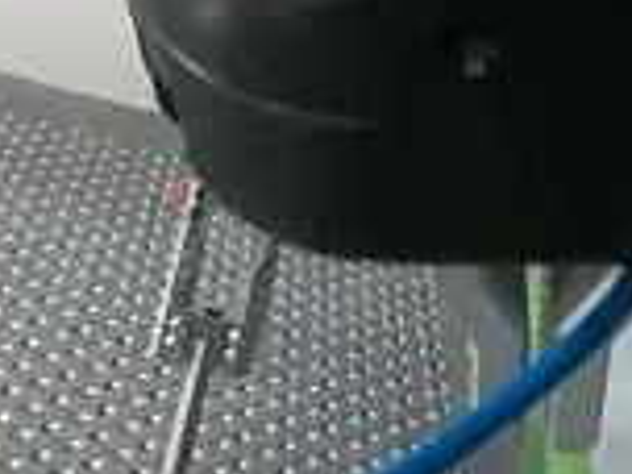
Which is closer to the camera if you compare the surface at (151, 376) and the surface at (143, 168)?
The surface at (151, 376)
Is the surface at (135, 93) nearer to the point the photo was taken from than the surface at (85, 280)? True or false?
False
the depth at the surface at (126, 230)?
71.1 cm
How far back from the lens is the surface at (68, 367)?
57.9 cm
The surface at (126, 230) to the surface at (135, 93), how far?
65.8 cm
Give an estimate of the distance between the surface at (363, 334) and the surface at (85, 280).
14.5 cm
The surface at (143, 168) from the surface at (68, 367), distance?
22.9 cm
